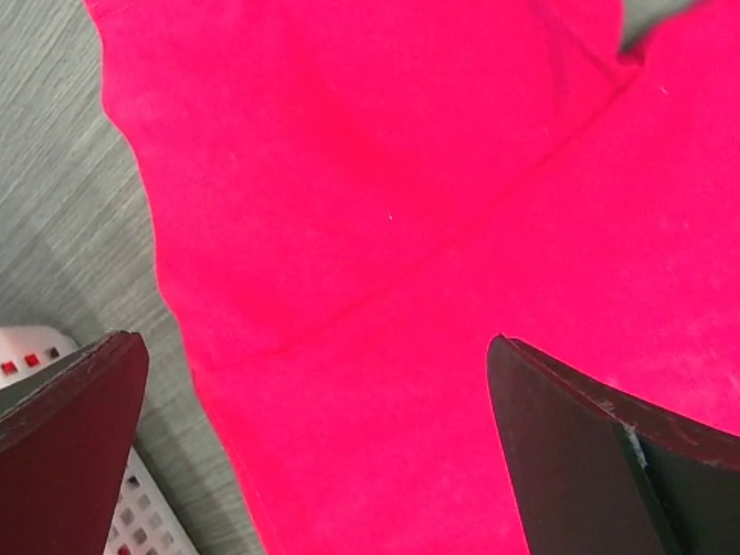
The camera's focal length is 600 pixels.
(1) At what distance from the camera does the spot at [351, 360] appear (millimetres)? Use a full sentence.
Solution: Looking through the camera, the spot at [351, 360] is about 241 mm away.
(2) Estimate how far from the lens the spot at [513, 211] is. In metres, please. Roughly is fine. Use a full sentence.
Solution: In this image, the depth of the spot at [513, 211] is roughly 0.20 m.
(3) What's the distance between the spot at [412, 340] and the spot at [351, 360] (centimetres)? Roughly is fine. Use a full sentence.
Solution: Going straight from the spot at [412, 340] to the spot at [351, 360] covers 3 cm.
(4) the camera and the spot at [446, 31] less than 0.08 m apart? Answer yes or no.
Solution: No.
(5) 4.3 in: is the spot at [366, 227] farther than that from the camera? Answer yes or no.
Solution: Yes.
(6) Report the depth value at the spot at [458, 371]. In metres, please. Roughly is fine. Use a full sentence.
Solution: The camera sees the spot at [458, 371] at a depth of 0.23 m.
